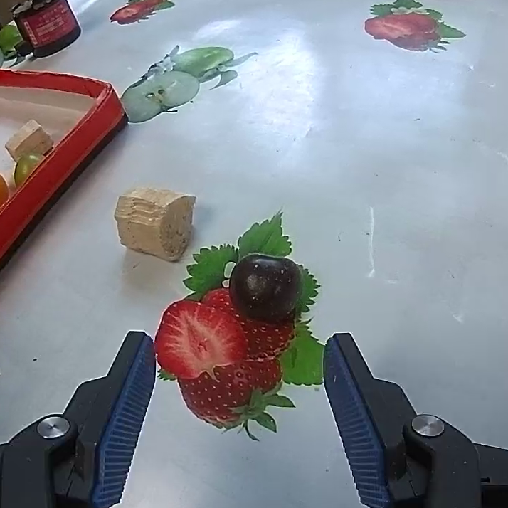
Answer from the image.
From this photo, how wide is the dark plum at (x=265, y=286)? 0.027 metres.
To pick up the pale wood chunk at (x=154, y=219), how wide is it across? 0.036 metres.
